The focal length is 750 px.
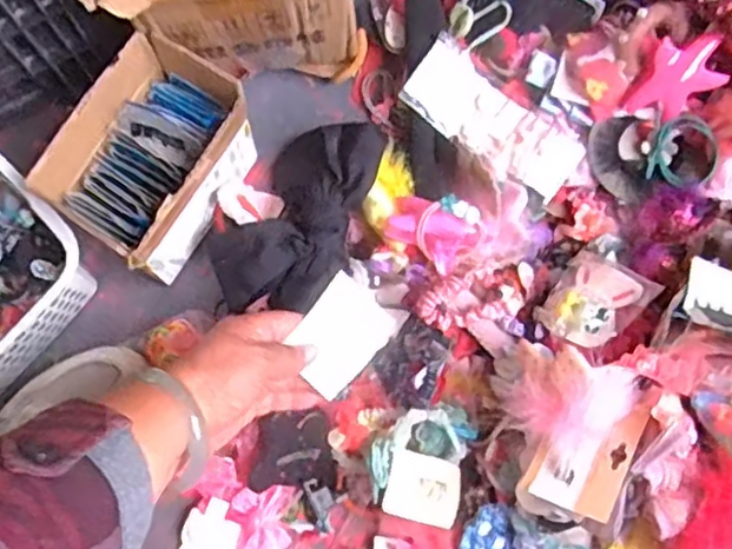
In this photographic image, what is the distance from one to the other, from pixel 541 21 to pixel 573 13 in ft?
0.087

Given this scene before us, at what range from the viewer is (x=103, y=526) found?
1.125ft

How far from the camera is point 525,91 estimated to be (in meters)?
0.620

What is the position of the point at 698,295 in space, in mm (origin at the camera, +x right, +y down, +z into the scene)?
(232, 14, 527)

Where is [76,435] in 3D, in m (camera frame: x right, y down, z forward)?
(-0.135, 0.075, 0.351)

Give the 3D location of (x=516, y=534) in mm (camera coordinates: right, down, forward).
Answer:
(106, 183, 531)

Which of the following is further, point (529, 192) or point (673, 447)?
point (529, 192)

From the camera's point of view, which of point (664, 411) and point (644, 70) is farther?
point (644, 70)

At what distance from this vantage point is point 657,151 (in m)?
0.590

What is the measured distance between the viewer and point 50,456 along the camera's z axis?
335 mm

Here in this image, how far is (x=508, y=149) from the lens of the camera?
23.58 inches

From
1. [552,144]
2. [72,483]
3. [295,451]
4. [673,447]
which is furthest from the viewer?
[552,144]

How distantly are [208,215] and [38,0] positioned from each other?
0.624 ft

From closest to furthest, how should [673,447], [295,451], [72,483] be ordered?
[72,483]
[673,447]
[295,451]

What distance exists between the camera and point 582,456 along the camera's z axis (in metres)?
0.504

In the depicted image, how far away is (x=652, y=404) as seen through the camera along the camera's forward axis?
50.7cm

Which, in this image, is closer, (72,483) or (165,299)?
(72,483)

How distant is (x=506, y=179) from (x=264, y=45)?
213mm

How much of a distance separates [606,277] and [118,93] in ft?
1.237

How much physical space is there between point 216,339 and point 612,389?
0.264 meters

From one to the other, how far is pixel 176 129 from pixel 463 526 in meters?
0.356

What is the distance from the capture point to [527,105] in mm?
617

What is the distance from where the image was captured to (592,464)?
50.1 centimetres
